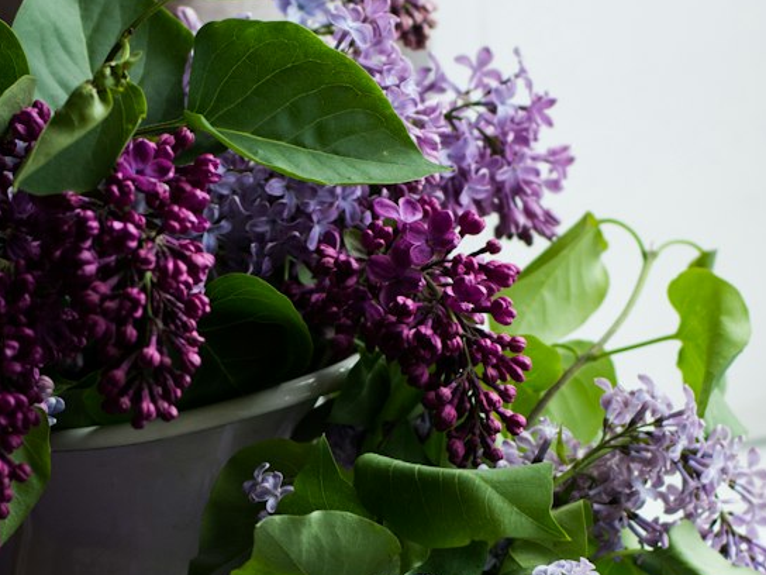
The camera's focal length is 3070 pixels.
The distance from the camera to the green leaf @ (297, 107) is 929 mm.
The image puts the lilac flower @ (662, 477) at a depth of 976 mm.
From the viewpoint of this photo, the surface at (69, 510) is 1023 mm away.
The distance between the lens and the surface at (483, 391) is 914 mm.
The surface at (238, 338) sits 994 mm from the camera.
In camera coordinates, the surface at (121, 533) has a depth of 1019 mm.
The lilac flower @ (662, 477) lies at a distance from the green leaf @ (297, 107) of about 170 mm.
